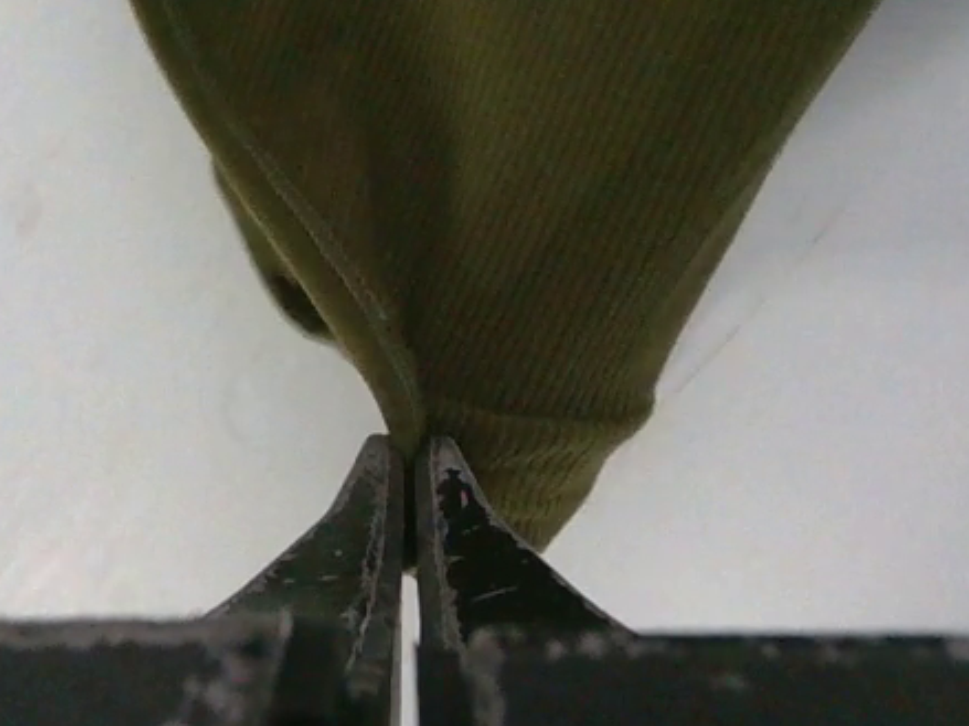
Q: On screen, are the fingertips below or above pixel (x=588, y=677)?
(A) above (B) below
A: (A) above
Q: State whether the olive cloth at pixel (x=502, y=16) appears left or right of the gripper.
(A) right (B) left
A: (A) right
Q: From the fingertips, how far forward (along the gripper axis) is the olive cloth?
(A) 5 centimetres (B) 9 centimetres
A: (A) 5 centimetres
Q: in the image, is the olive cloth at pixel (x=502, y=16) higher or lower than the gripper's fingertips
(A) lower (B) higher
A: (B) higher
